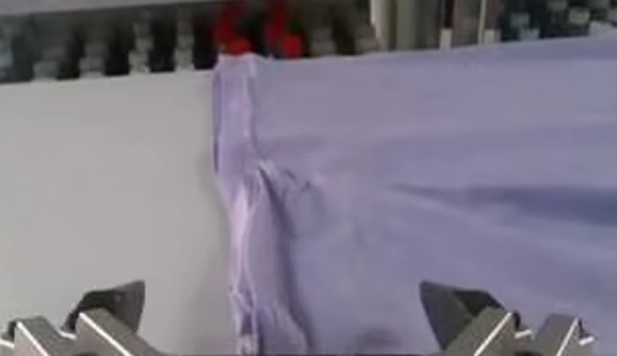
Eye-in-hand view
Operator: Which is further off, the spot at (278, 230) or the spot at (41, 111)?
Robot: the spot at (41, 111)
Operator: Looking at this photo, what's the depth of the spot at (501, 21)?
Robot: approx. 116.2 cm
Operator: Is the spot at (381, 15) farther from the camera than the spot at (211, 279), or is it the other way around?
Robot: the spot at (381, 15)
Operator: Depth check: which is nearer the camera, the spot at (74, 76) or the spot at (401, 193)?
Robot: the spot at (401, 193)
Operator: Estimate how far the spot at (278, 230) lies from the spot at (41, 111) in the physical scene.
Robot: approx. 18.5 cm
